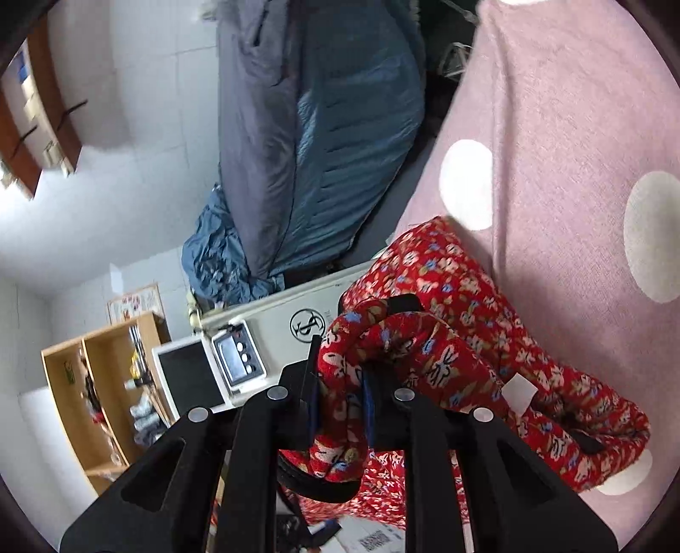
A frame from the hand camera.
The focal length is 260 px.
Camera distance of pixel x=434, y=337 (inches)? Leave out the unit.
4.1
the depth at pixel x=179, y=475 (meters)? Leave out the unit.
0.041
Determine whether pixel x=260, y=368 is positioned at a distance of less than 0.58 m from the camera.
no
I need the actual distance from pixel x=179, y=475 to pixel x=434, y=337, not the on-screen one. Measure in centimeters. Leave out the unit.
10.3
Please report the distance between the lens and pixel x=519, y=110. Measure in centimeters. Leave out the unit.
11.9
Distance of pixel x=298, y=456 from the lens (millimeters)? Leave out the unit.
83
